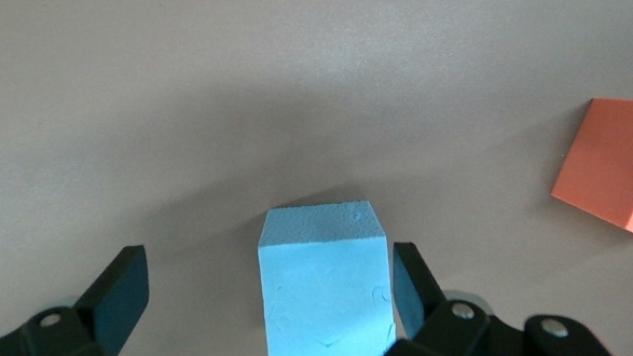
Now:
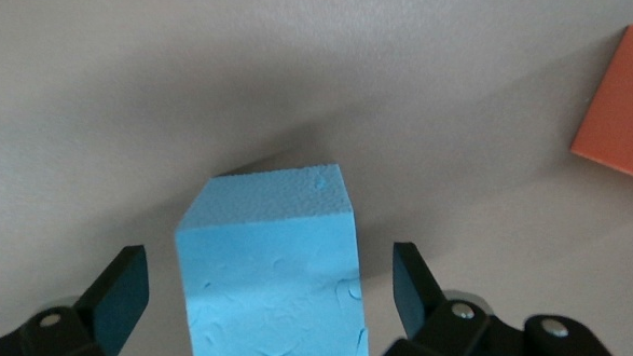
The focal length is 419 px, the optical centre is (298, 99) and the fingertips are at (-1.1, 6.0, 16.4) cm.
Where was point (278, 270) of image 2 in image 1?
[331, 278]
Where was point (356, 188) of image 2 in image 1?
[384, 219]
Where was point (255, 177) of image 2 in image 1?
[305, 209]
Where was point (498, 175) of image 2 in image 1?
[494, 212]
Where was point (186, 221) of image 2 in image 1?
[263, 241]
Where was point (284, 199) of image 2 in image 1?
[332, 226]
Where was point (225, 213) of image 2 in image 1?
[291, 235]
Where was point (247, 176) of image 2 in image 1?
[298, 208]
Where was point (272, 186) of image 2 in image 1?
[320, 216]
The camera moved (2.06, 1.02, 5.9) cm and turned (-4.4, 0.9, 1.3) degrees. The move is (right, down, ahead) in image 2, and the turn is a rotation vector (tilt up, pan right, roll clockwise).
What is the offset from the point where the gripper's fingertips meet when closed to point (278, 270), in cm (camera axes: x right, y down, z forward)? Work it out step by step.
In image 1: (331, 278)
Lens distortion: small
With the camera's turn undone = (331, 278) rotated by (4.4, -0.9, -1.3) degrees = (327, 240)
Parallax in x = 327 − 278 = 49 px
Pixels from centre = 327 − 298 = 29 px
Depth = (focal length × move right − pixels from centre × move ahead) / parallax = (419 × 2.06 − 29 × 5.9) / 49 = (863.14 − 171.1) / 49 = 692.04 / 49 = 14.1 cm
Right of the camera = (x − centre x) × depth / focal length = (278 − 298) × 14.1 / 419 = -0.7 cm
Down from the camera = (y − centre y) × depth / focal length = (270 − 99) × 14.1 / 419 = 5.8 cm
From the fingertips = (right, down, depth) − fingertips = (-0.7, 5.8, 14.1) − (-1.1, 6.0, 16.4) = (0.4, -0.2, -2.3) cm
If I closed now, would that point be between the fingertips? yes
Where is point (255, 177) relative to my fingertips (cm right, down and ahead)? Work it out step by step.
In image 1: (305, 209)
Lens distortion: small
With the camera's turn undone = (305, 209) rotated by (4.4, -0.9, -1.3) degrees = (300, 175)
Parallax in x = 300 − 255 = 45 px
Pixels from centre = 300 − 298 = 2 px
Depth = (focal length × move right − pixels from centre × move ahead) / parallax = (419 × 2.06 − 2 × 5.9) / 45 = (863.14 − 11.8) / 45 = 851.34 / 45 = 18.9 cm
Right of the camera = (x − centre x) × depth / focal length = (255 − 298) × 18.9 / 419 = -1.9 cm
Down from the camera = (y − centre y) × depth / focal length = (177 − 99) × 18.9 / 419 = 3.5 cm
From the fingertips = (right, down, depth) − fingertips = (-1.9, 3.5, 18.9) − (-1.1, 6.0, 16.4) = (-0.8, -2.5, 2.5) cm
If I closed now, would that point be between the fingertips? no
